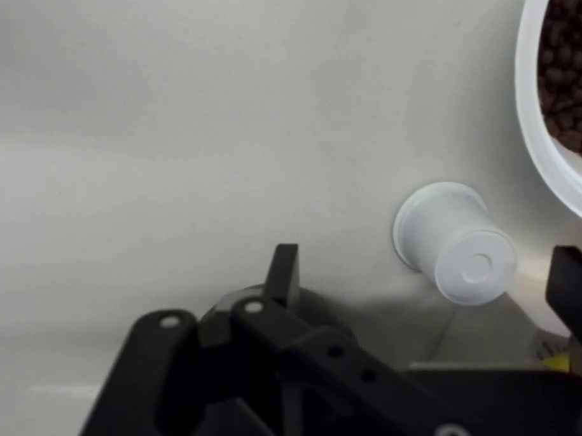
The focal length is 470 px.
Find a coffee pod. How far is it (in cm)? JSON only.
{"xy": [457, 244], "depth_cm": 19.0}
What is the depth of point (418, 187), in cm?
23.0
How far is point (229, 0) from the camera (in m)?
0.190
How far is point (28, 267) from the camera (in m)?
0.223
